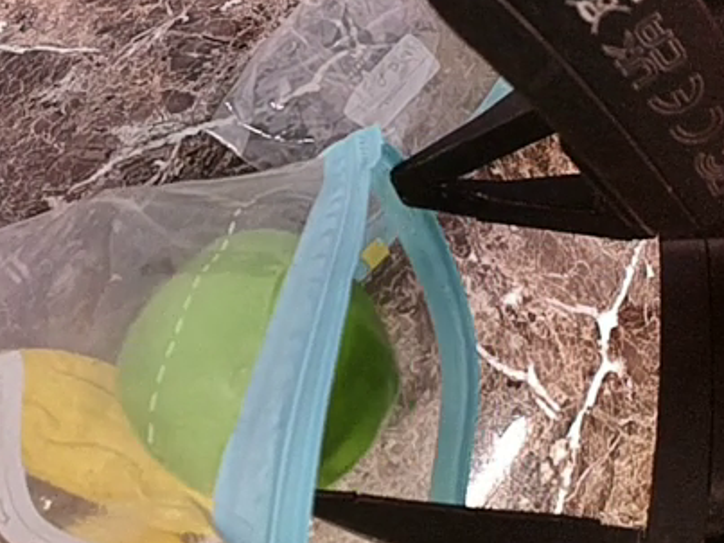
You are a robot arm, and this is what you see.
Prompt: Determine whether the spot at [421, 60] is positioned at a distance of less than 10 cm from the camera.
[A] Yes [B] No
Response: B

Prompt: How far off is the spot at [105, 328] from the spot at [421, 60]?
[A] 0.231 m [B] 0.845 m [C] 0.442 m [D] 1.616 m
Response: A

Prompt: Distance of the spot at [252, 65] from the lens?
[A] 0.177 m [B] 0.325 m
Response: B

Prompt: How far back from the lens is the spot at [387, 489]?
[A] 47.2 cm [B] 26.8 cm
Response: B

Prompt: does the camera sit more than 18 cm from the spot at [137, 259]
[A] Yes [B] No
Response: A

